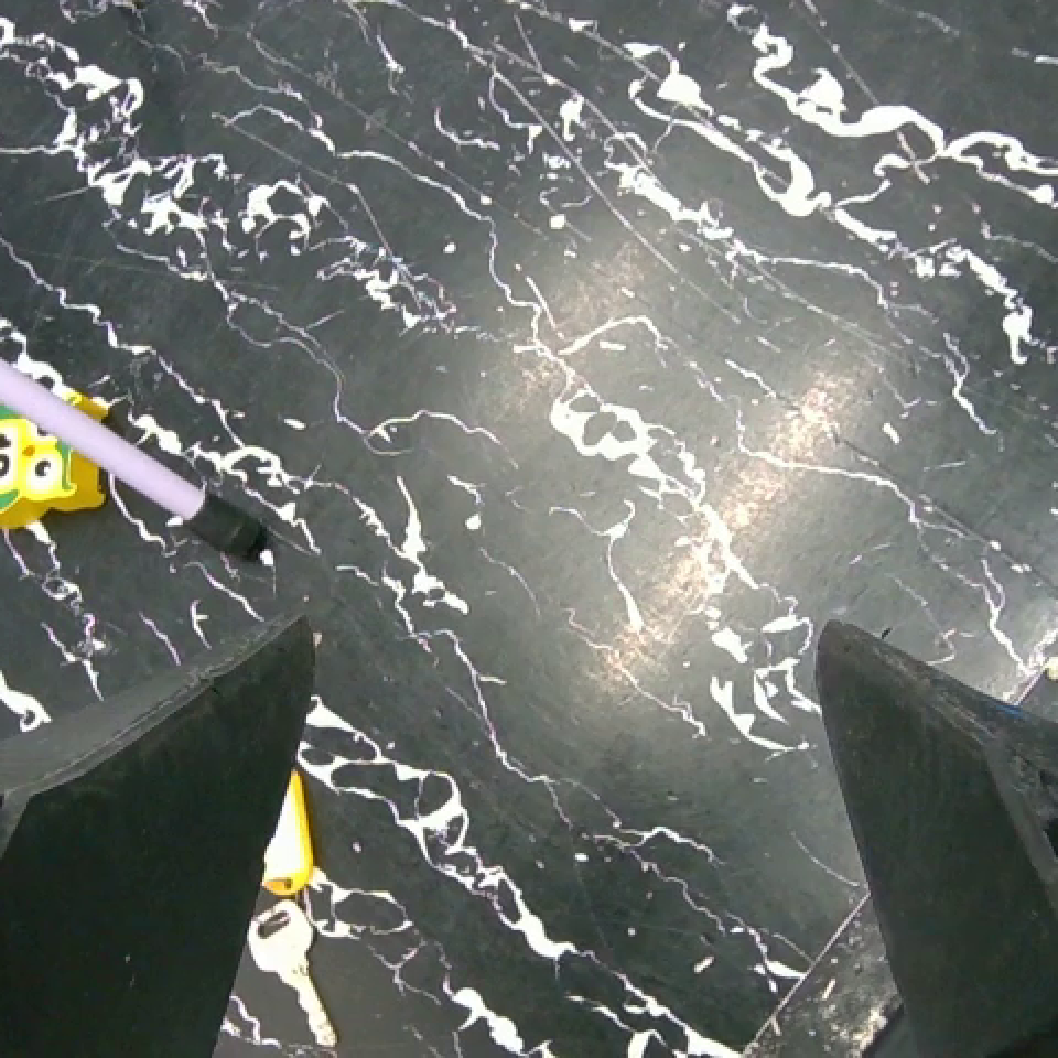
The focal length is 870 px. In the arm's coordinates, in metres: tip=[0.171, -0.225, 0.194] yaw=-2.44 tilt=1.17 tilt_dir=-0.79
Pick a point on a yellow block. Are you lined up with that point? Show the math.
Yellow block: at (18, 470)
Going straight down, the gripper lands at: (651, 721)
Offset right in the image ≈ -0.274 m
Offset up in the image ≈ 0.106 m
Image right, in the arm's axes = (cos(yaw), sin(yaw)) = (cos(-2.44), sin(-2.44)) = (-0.764, -0.645)
Image up, in the arm's axes = (-sin(yaw), cos(yaw)) = (0.645, -0.764)
Move = offset right × image right + offset up × image up = -0.274 × (-0.764, -0.645) + 0.106 × (0.645, -0.764) = (0.278, 0.096) m
New position = tip + move = (0.171, -0.225) + (0.278, 0.096) = (0.449, -0.129) m
Distance to move = √(0.278² + 0.096²) = 0.294 m
Lined up (within 0.02 m)? 0.294 ≥ 0.02, so no
